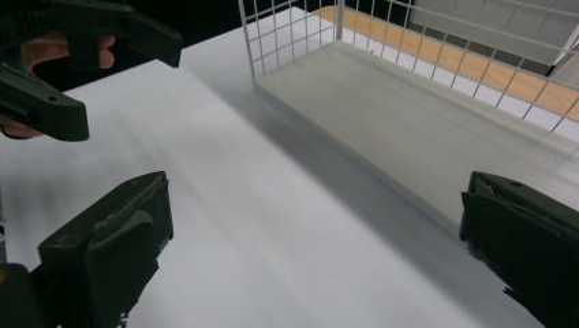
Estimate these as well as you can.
Input: How far is the point at (96, 242) from where the picture was taken?
Output: That's 5.3 centimetres.
Input: How much distance lies between the point at (533, 122) and the point at (290, 230), point to point?
Output: Close to 27.8 centimetres.
Input: Distance from the point at (182, 301) to the point at (351, 245)?
Output: 13.3 centimetres or so.
Input: Determine whether the point at (182, 301) is positioned farther from the camera than the point at (290, 230).
Output: no
Input: Which is at a greater distance from the camera, the point at (220, 299) or the point at (309, 78)?
Output: The point at (309, 78) lies farther out.
